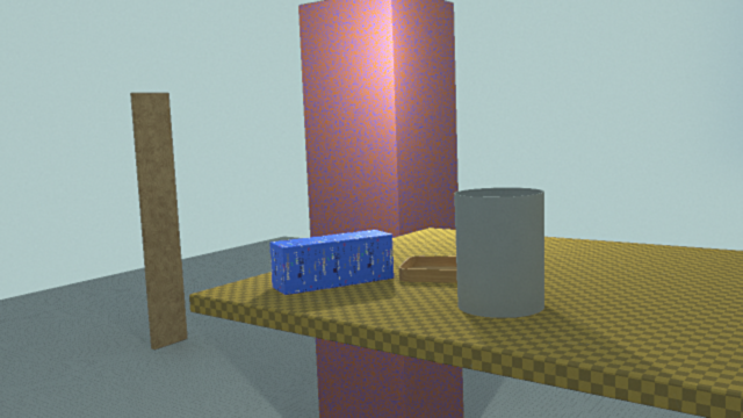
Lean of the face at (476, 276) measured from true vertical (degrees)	1°
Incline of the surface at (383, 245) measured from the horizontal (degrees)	90°
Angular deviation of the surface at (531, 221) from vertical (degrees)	0°
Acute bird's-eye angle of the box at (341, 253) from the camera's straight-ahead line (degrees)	64°
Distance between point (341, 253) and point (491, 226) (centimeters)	29.8cm
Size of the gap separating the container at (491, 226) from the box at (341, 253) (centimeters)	17.9cm
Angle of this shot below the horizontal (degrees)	7°
